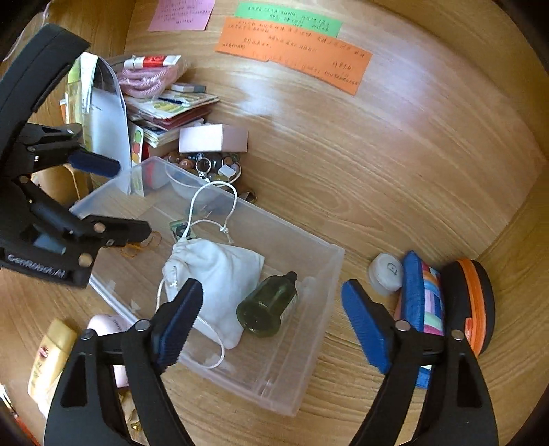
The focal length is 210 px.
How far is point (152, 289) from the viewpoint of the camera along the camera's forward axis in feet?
0.640

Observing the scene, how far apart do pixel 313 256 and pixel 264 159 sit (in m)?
0.166

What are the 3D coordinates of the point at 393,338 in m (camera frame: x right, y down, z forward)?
(0.045, 0.041, 0.061)

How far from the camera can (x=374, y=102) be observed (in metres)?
0.201

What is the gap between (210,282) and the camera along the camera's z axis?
0.591 feet

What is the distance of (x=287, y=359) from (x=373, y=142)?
27.1 centimetres

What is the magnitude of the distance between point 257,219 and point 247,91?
0.609ft

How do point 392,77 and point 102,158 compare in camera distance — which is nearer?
point 102,158

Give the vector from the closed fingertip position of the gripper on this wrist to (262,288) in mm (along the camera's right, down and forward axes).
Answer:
(-9, 18, 58)

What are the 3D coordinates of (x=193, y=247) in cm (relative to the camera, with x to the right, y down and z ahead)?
(-7.7, 1.9, 19.9)

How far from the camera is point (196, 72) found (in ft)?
0.831

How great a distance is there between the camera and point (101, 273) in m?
0.180

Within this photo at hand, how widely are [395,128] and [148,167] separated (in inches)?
12.38

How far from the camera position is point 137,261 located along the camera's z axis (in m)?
0.208

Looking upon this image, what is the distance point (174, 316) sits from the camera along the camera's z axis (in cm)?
7.5

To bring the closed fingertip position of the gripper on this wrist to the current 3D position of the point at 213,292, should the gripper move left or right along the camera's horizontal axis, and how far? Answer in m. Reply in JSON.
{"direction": "left", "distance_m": 0.052}

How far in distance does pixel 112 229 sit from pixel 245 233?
0.502ft

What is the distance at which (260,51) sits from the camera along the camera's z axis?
0.208m

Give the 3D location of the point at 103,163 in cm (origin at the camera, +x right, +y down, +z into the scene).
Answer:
(-15.6, -6.0, 14.3)

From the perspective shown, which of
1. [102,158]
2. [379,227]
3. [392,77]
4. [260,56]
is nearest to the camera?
[102,158]

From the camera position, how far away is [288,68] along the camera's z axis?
214 millimetres

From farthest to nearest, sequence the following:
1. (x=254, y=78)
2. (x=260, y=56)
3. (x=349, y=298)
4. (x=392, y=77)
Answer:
(x=254, y=78) → (x=260, y=56) → (x=392, y=77) → (x=349, y=298)

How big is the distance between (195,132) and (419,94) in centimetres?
28.5

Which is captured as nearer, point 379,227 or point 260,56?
point 260,56

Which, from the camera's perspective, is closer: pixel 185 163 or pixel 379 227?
pixel 185 163

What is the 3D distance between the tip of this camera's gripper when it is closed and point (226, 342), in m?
0.090

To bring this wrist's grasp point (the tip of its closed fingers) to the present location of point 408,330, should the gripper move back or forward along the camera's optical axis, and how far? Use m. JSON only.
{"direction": "back", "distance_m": 0.068}
